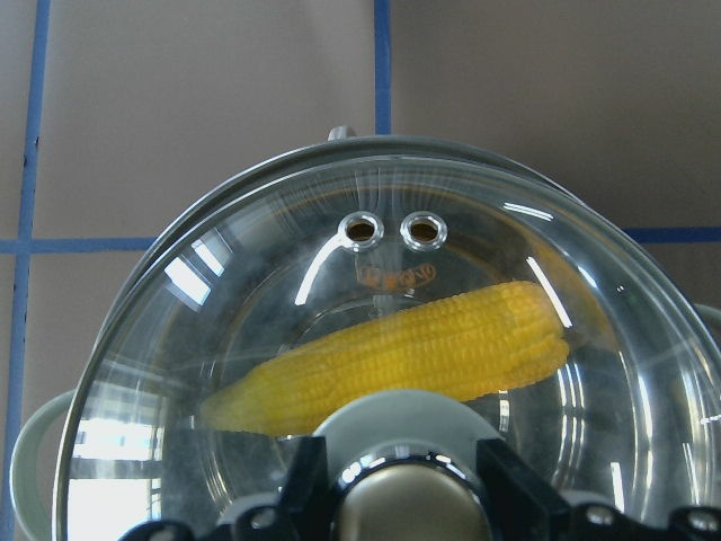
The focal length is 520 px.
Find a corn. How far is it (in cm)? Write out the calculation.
Position in the image: (406, 361)
Opposite edges: (202, 414), (560, 322)
Size in the image = √((560 - 202)² + (414 - 322)²) = 370 px
Real size ≈ 16.4 cm
Depth = focal length · real size / size in the image = 520 · 16.4 / 370 = 23.0 cm
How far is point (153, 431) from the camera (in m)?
0.216
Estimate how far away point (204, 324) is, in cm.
22.3
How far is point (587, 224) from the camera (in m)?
0.203
